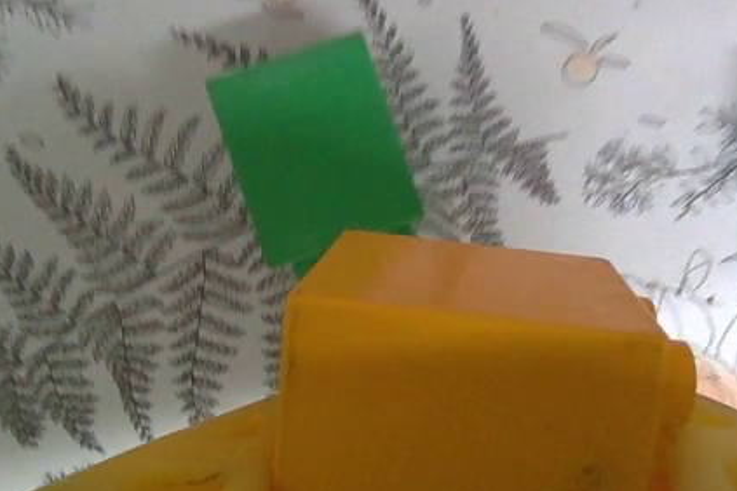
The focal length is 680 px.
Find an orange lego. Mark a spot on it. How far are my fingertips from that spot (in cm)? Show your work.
Where the fingertips would meet: at (475, 428), depth ≈ 9.4 cm
Orange lego: at (481, 396), depth ≈ 6.7 cm
Forward = object depth - fingertip depth = 6.7 - 9.4 = -2.7 cm
Right of the fingertips ≈ 0.0 cm
Down from the fingertips ≈ -1.3 cm
Distance = √(forward² + right² + down²) = √((-2.7)² + 0.0² + (-1.3)²) = 3.0 cm
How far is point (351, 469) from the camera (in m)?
0.068
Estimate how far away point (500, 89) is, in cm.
16.3
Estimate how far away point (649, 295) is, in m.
0.164
